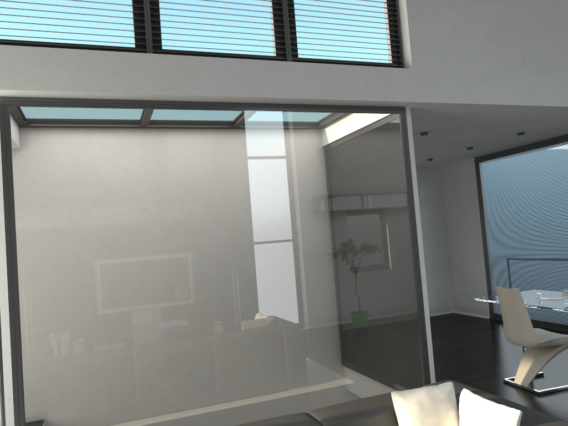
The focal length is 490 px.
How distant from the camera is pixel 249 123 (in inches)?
155

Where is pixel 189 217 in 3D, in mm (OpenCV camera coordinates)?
(-715, 31, 3717)

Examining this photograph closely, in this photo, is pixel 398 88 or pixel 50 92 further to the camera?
pixel 398 88

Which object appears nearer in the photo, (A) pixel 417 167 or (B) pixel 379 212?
(B) pixel 379 212

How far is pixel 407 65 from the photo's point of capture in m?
4.40

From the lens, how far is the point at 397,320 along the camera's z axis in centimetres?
428

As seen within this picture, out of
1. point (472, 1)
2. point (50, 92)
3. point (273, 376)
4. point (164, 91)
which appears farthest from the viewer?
point (472, 1)

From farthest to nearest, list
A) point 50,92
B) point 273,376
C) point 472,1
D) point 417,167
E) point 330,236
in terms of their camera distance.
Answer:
point 417,167, point 472,1, point 330,236, point 273,376, point 50,92

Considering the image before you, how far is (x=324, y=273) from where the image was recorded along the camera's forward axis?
407 centimetres

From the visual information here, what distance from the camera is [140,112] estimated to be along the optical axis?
3.65 meters

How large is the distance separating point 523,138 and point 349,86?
3.82m

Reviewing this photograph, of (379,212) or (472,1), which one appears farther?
(472,1)

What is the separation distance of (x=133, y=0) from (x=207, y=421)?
319 centimetres

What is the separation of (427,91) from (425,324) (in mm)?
2074

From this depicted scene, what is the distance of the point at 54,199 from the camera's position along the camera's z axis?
11.2 ft

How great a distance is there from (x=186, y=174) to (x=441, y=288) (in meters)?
6.57

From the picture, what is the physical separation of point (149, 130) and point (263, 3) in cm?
145

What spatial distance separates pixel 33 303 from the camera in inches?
130

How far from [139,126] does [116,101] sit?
0.76ft

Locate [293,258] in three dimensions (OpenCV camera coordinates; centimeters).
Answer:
(8, 37, 399)

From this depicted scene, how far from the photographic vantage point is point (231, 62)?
3763 millimetres

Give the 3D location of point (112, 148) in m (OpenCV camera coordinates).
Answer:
(-1.24, -0.46, 3.56)

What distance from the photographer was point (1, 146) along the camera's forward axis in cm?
331
